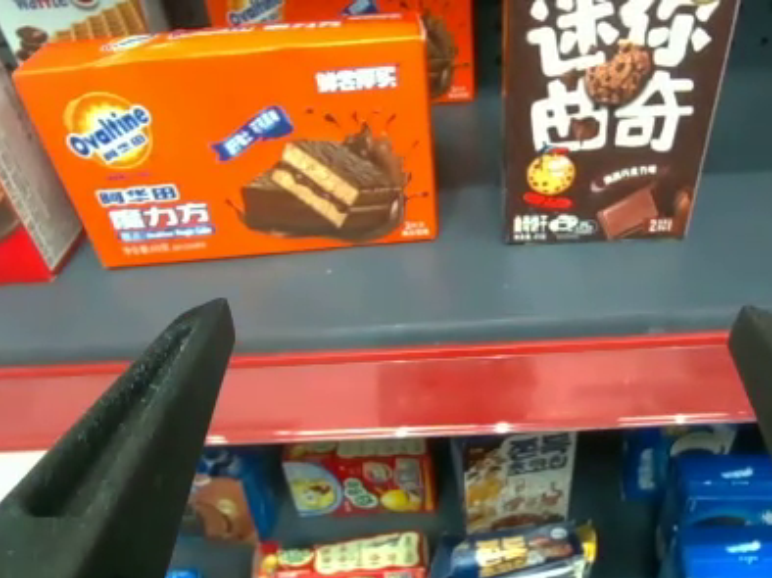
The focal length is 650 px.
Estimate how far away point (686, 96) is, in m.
0.272
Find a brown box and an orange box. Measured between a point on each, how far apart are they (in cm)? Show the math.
Brown box: pixel (622, 108), depth ≈ 27.6 cm
Orange box: pixel (228, 134), depth ≈ 28.7 cm
Offset across the image ≈ 17.3 cm
Depth offset = 28.7 − 27.6 = 1.1 cm
Distance = √(offset across the image² + depth offset²) = √(17.3² + 1.1²) = 17.3 cm
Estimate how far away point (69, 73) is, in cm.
26.6
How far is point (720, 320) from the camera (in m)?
0.280
